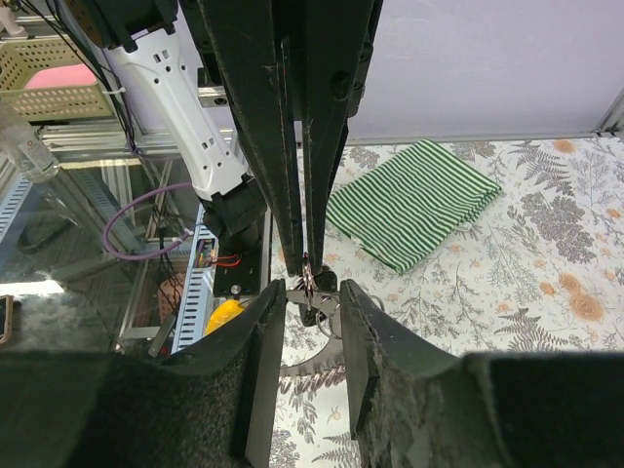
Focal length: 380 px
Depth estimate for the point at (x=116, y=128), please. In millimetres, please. about 829 mm
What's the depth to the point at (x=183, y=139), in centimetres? about 45.0 cm
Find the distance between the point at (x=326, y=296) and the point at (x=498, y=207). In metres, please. about 0.597 m
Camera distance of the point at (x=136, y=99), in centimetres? about 74.8 cm
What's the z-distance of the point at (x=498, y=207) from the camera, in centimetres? about 66.9 cm
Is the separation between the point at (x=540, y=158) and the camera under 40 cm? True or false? false
